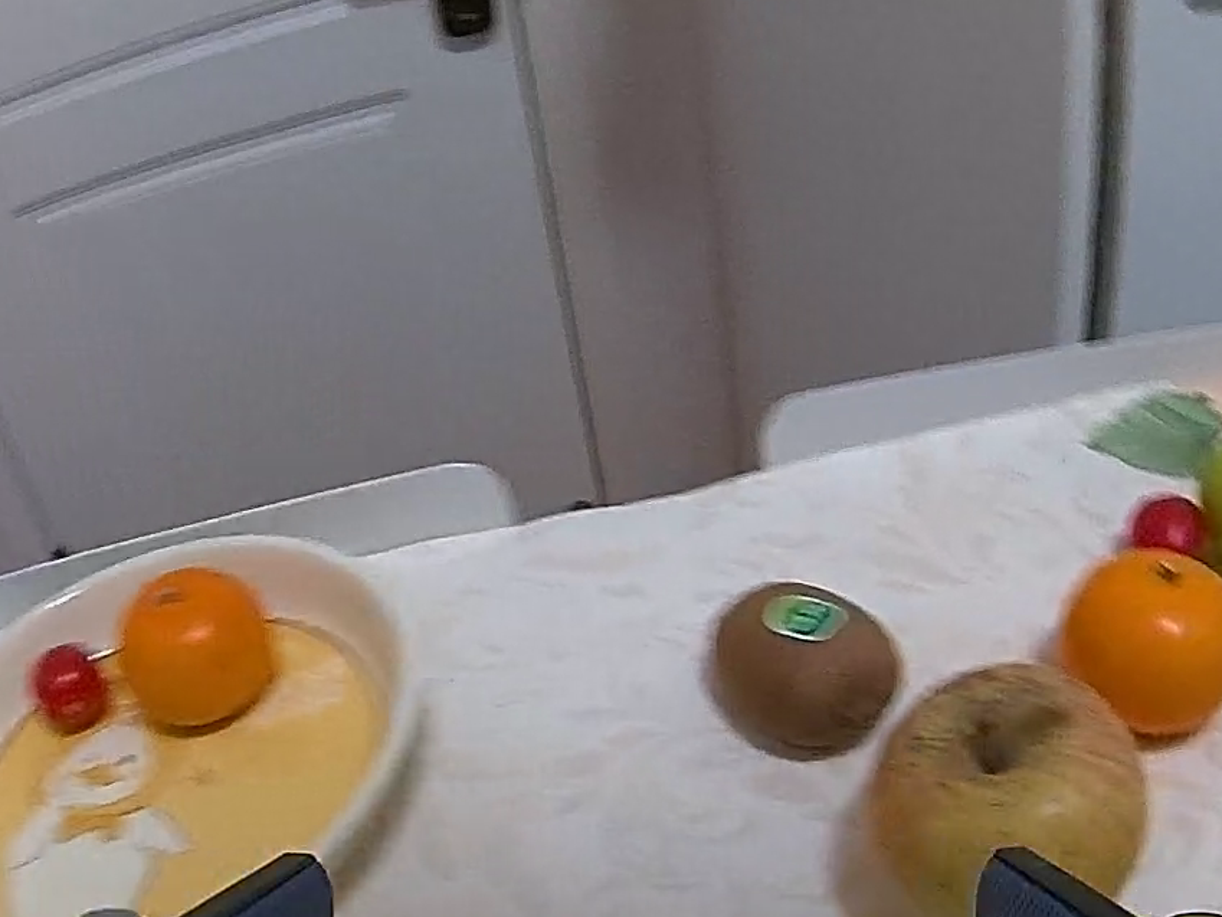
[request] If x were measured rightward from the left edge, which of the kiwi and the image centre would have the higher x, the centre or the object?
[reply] the object
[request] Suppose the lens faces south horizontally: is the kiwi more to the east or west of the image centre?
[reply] west
